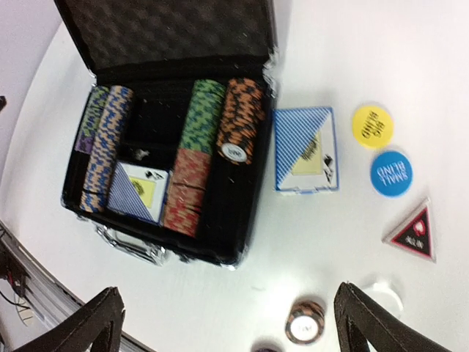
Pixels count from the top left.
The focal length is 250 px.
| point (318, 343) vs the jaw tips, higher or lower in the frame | lower |
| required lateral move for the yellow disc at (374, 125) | right |
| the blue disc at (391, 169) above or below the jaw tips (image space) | above |
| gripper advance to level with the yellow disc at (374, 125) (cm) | 18.0 |
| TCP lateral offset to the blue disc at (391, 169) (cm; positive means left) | -17.5 |
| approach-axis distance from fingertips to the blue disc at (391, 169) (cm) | 14.7 |
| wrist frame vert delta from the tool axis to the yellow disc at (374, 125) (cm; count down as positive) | -3.1 |
